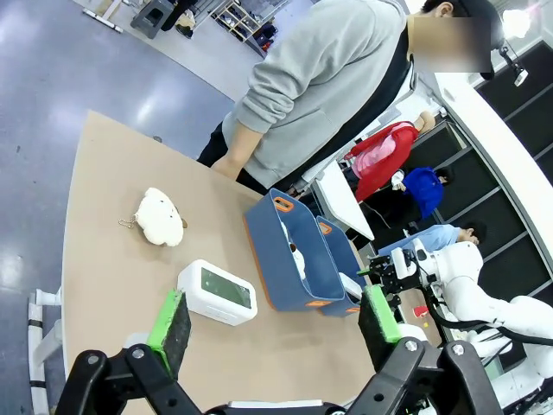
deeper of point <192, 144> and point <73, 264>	point <192, 144>
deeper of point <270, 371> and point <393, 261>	point <393, 261>
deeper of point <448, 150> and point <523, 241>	point <448, 150>
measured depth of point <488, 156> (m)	3.38
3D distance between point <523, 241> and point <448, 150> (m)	1.58
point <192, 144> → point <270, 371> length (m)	1.98
